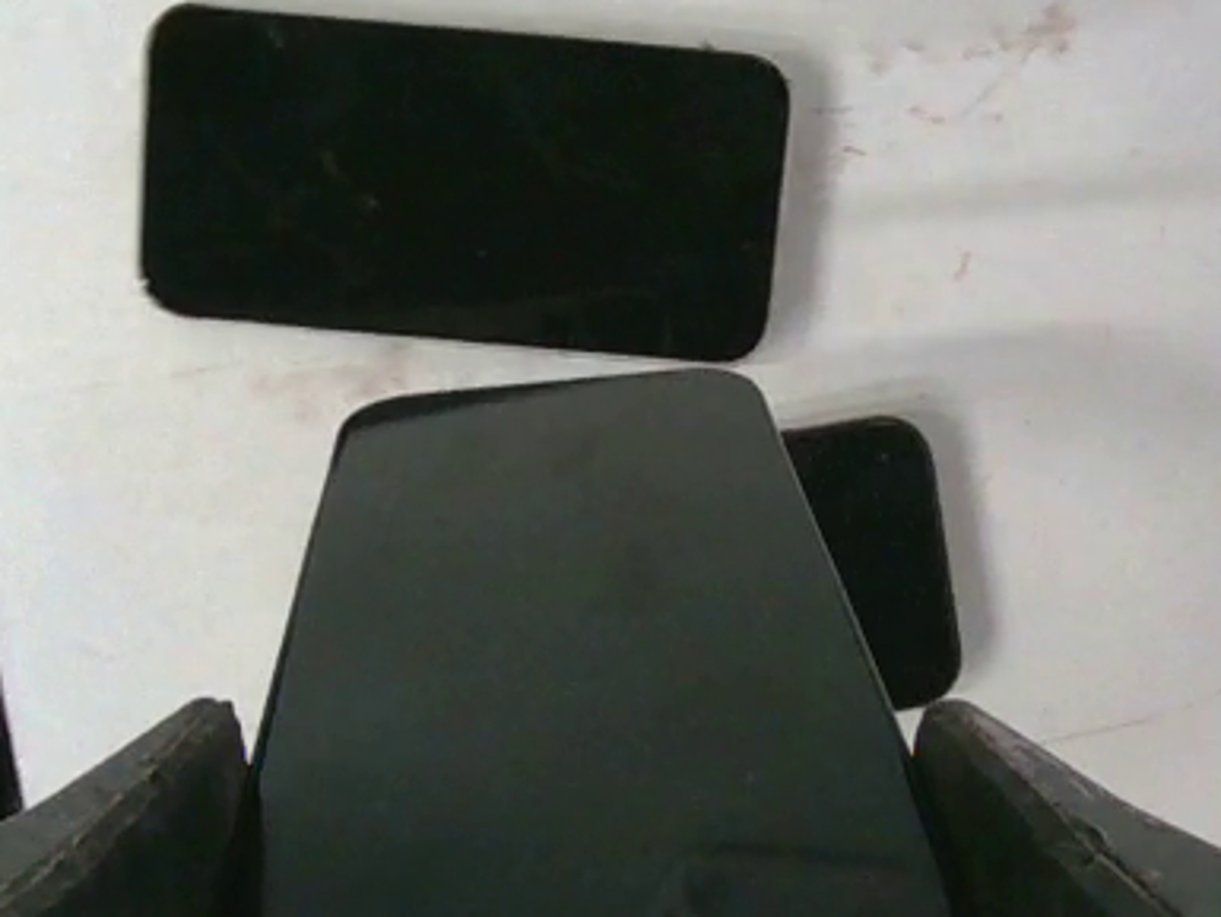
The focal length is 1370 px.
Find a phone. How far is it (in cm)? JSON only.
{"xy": [432, 182], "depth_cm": 31.1}
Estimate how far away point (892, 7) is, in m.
0.31
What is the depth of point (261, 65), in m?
0.31
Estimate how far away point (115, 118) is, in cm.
31.4
